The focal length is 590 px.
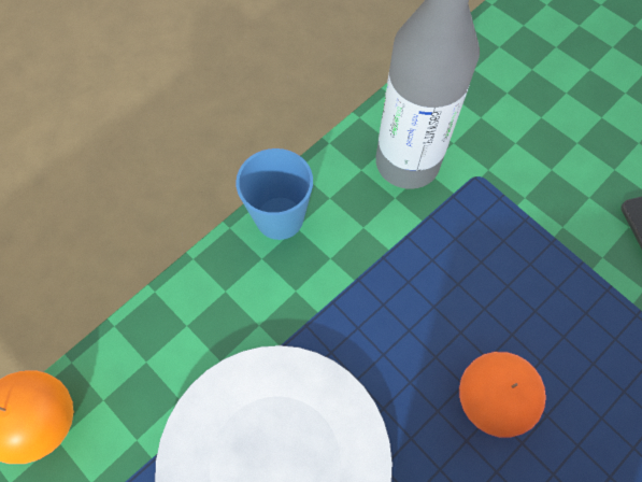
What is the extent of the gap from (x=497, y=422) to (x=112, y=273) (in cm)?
100.3

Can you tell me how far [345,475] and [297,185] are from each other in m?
0.291

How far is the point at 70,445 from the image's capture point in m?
0.556

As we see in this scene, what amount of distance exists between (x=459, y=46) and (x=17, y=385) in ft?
1.550

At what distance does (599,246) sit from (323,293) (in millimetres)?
307

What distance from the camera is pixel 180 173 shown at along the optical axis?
4.611ft

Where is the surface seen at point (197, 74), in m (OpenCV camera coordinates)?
(-0.321, -0.431, 1.528)

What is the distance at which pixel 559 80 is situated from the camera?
73.5 centimetres

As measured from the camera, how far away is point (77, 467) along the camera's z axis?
549 mm

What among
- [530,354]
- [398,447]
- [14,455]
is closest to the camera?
[14,455]

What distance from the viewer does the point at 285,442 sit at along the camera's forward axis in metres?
0.553

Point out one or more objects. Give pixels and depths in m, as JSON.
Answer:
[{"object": "cup", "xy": [275, 190], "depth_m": 0.650}]

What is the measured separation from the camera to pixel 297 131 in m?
1.455

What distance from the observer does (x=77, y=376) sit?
1.913 feet

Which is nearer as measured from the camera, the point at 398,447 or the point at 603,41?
the point at 398,447

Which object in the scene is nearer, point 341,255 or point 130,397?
point 130,397

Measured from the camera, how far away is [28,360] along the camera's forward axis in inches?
48.08

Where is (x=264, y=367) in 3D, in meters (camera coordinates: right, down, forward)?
(-0.055, 0.122, 0.572)
